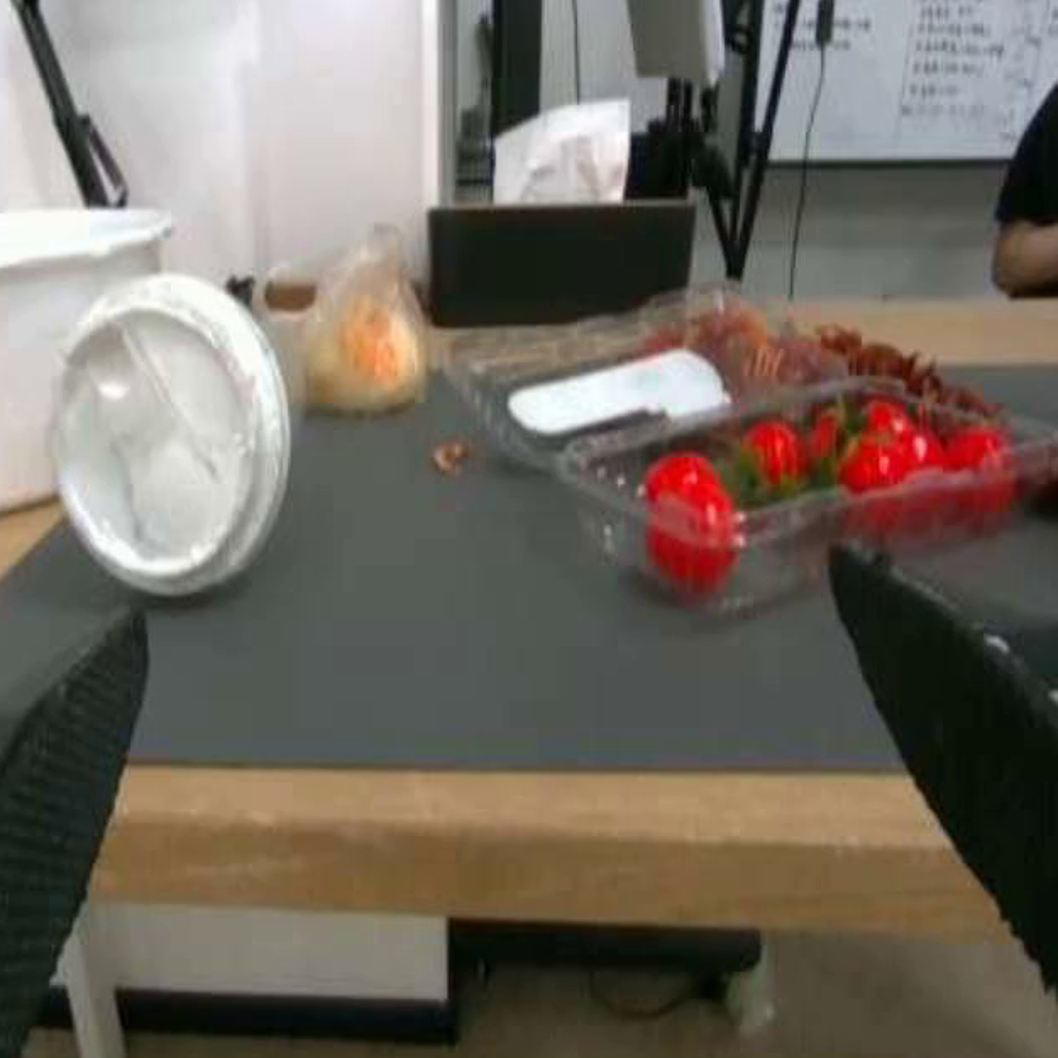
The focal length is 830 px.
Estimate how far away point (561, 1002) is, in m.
1.164
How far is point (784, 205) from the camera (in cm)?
263.0
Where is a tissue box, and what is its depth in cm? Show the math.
Pixel: (535, 264)
Edges: (431, 267), (690, 260)
Span in pixels = √((690 − 431)² + (267 − 260)²) = 259 px
True span ≈ 22.5 cm
Depth = focal length × true span / span in pixels = 830 × 22.5 / 259 = 72.1 cm
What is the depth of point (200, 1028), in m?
1.149
